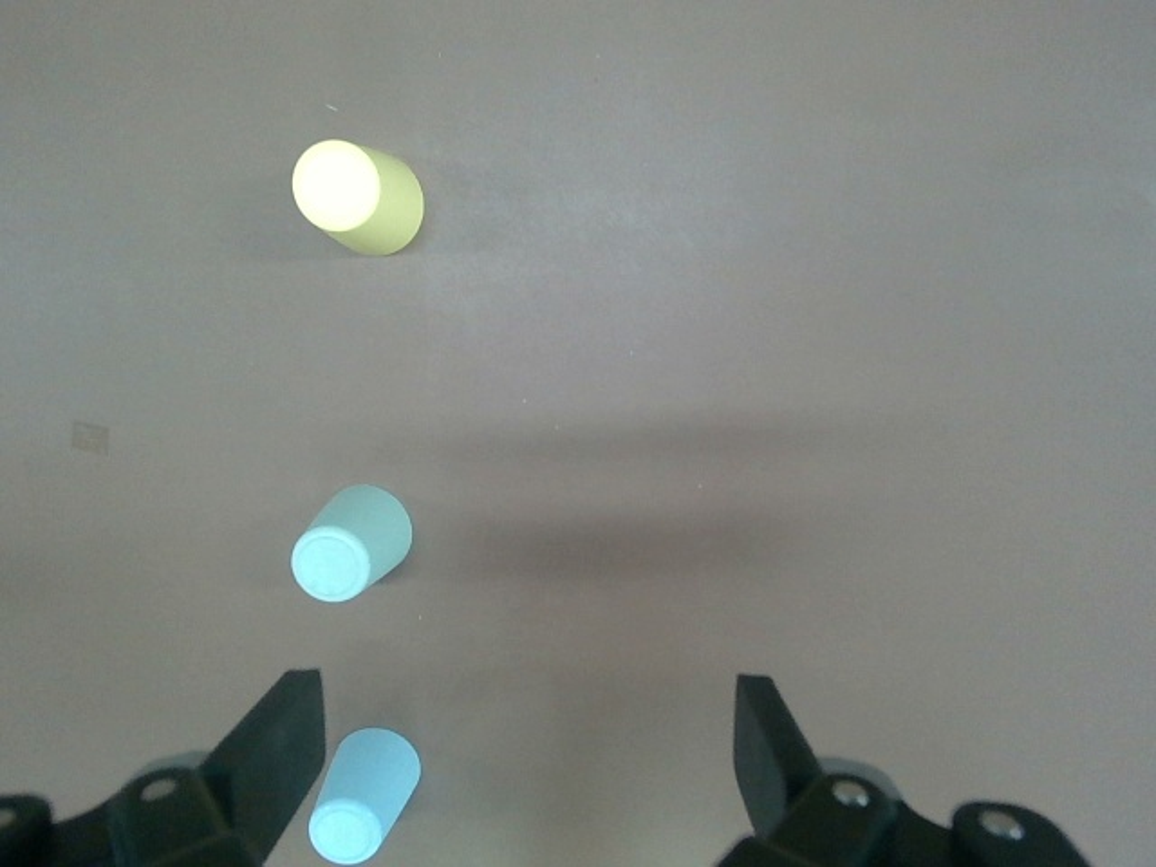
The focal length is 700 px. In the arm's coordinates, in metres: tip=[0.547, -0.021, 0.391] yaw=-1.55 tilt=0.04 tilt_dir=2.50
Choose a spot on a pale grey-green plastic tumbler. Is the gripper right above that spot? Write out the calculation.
Pale grey-green plastic tumbler: pixel (358, 537)
Going straight down, the gripper lands at: (576, 438)
Offset right in the picture: about -0.151 m
Offset up in the picture: about -0.058 m
Picture right, in the arm's axes = (cos(yaw), sin(yaw)) = (cos(-1.55), sin(-1.55)) = (0.021, -1.000)
Picture up, in the arm's axes = (-sin(yaw), cos(yaw)) = (1.000, 0.021)
Move = offset right * picture right + offset up * picture up = -0.151 * (0.021, -1.000) + (-0.058) * (1.000, 0.021) = (-0.061, 0.150) m
Target = tip + move = (0.547, -0.021) + (-0.061, 0.150) = (0.486, 0.129) m
Distance to move = sqrt((-0.061)^2 + 0.150^2) = 0.162 m
Lined up (within 0.02 m)? 0.162 >= 0.02, so no
